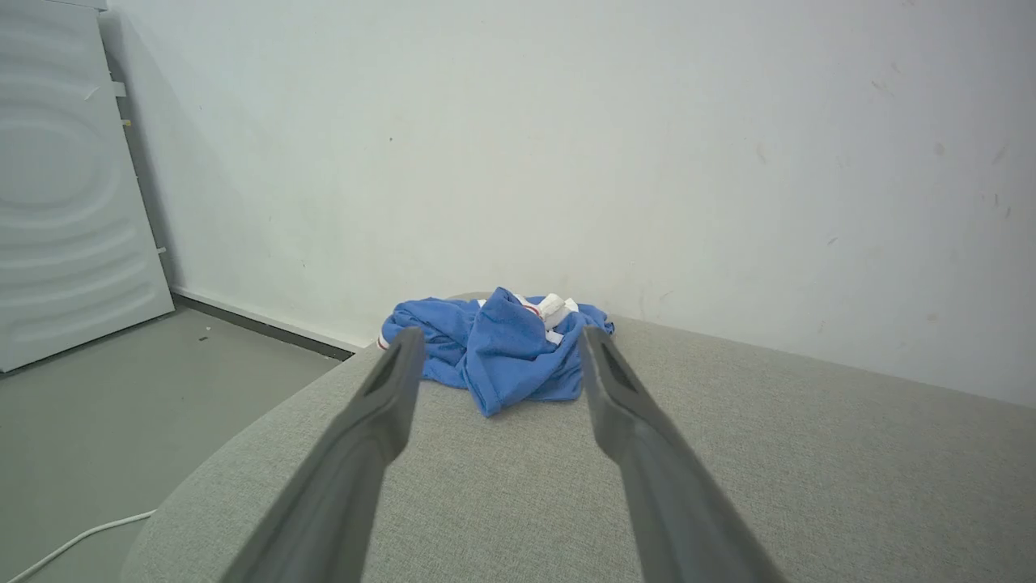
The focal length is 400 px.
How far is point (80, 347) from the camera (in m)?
1.116
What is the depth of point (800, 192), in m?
0.550
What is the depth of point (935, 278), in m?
0.517
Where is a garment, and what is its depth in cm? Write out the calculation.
Position in the image: (490, 353)
Edge pixels: (490, 297), (506, 406)
Size in the image = √((506 - 490)² + (406 - 297)²) = 110 px
Physical size ≈ 10.2 cm
Depth = focal length × physical size / size in the image = 400 × 10.2 / 110 = 37.1 cm
